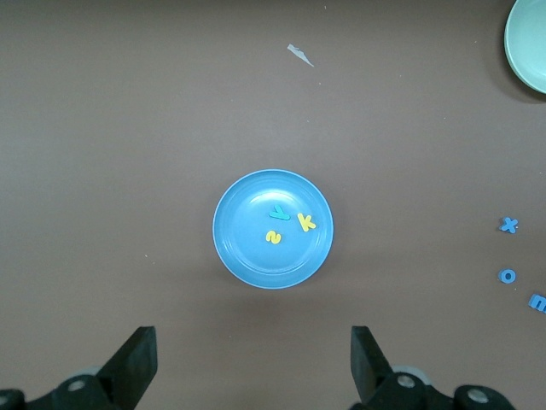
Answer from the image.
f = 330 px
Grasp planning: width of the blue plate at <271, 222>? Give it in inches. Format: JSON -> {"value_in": 7.7}
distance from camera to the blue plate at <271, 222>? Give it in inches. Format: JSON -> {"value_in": 21.9}
